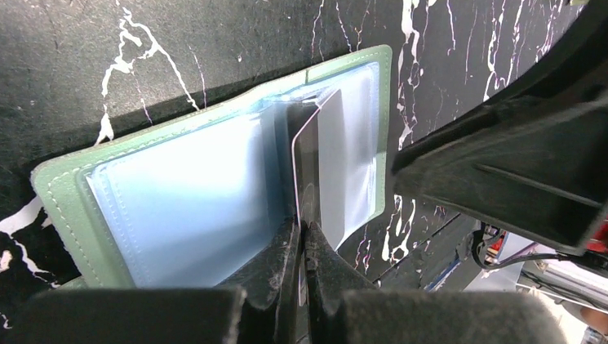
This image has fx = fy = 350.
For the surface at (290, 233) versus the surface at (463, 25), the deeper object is the surface at (463, 25).
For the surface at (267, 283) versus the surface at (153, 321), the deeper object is the surface at (267, 283).
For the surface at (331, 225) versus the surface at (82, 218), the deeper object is the surface at (331, 225).
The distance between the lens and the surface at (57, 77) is 4 inches.
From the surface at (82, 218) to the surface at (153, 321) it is 3 inches.
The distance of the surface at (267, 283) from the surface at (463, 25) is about 9 inches.
